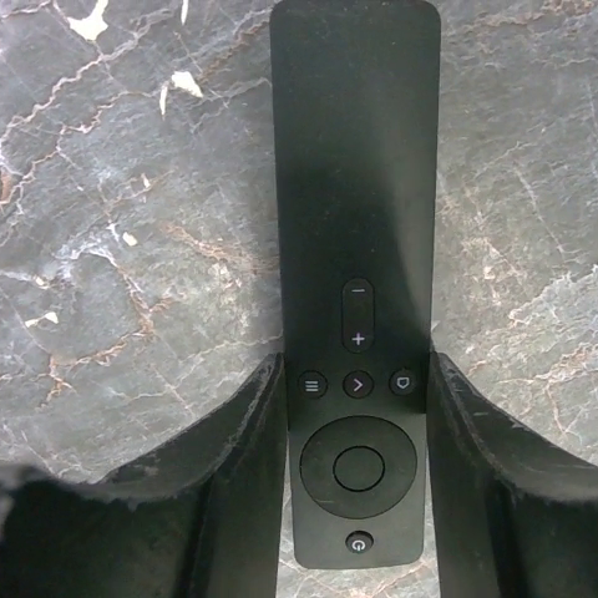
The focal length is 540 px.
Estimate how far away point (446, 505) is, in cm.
10.2
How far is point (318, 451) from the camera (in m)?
0.15
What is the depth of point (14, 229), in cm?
13.8
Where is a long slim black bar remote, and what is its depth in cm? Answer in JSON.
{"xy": [351, 46], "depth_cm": 11.8}
